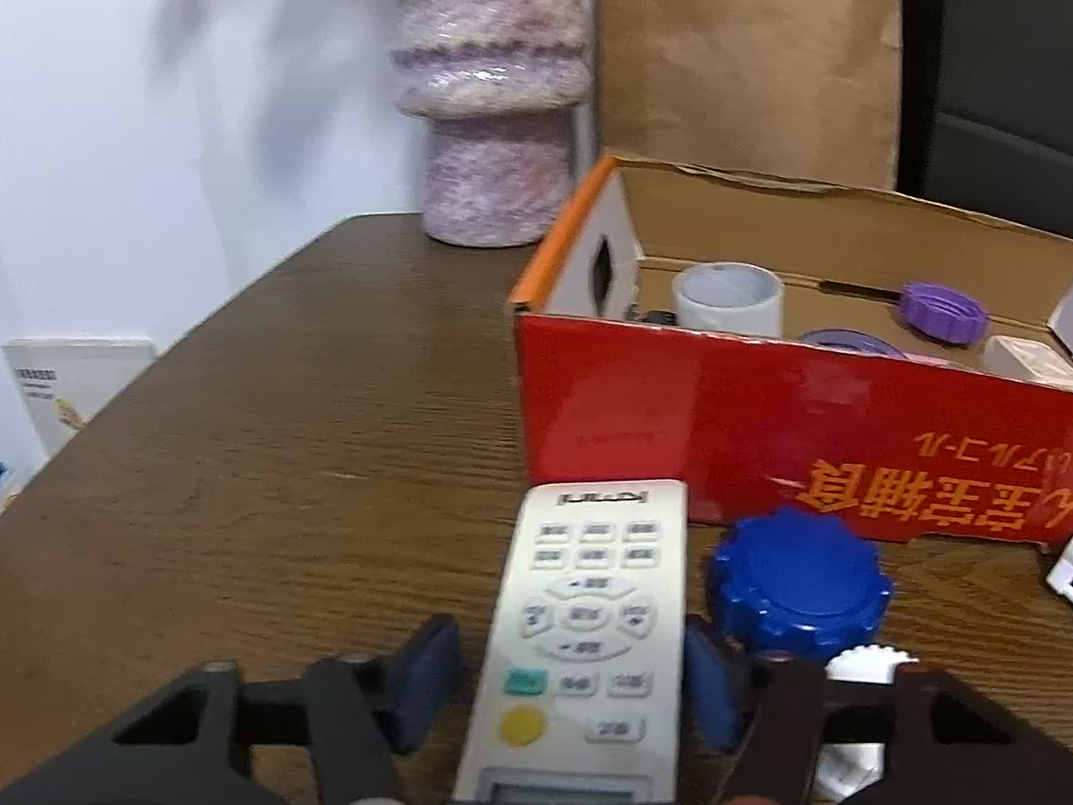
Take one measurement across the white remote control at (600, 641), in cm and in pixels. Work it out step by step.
Physical size ≈ 4.5 cm
Edge pixels: (490, 636), (681, 646)
Size in pixels = √((681 − 490)² + (646 − 636)²) = 191 px
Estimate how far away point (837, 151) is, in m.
0.353
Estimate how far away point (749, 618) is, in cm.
16.3
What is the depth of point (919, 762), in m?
0.063
